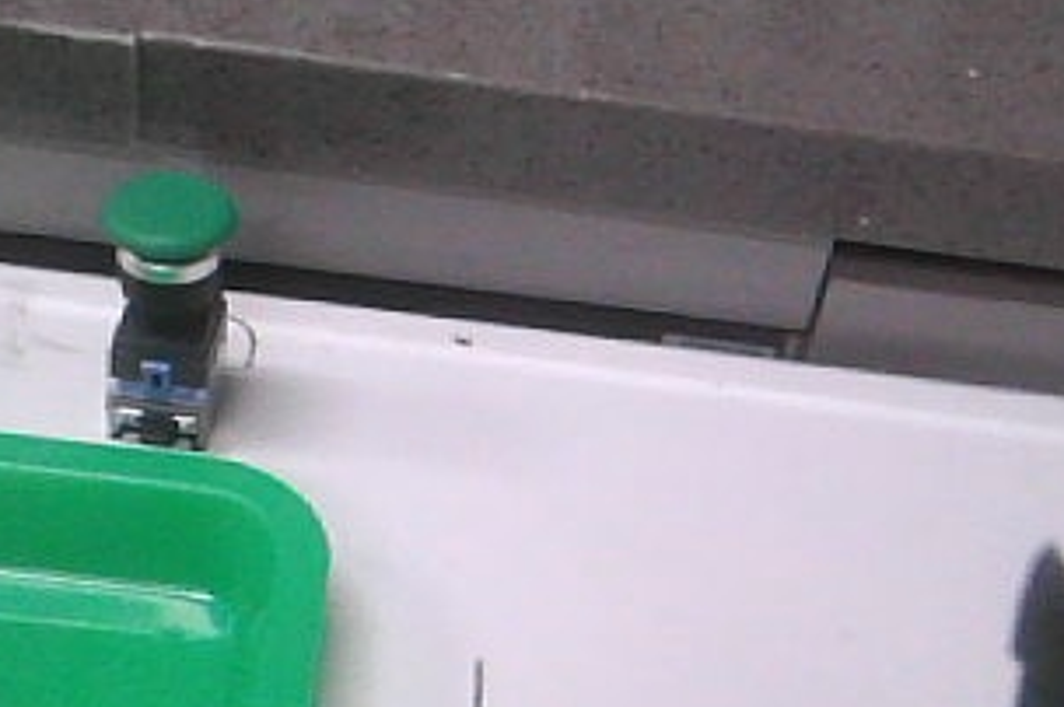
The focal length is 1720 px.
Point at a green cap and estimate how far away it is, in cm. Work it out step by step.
Position in the image: (166, 218)
Edges: (103, 218), (236, 218)
Span in pixels = 236 - 103 = 133 px
Physical span ≈ 3.7 cm
Depth = focal length · physical span / span in pixels = 1720 · 3.7 / 133 = 47.8 cm
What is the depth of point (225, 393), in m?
0.537
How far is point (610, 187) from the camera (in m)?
0.540
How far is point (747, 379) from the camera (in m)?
0.571
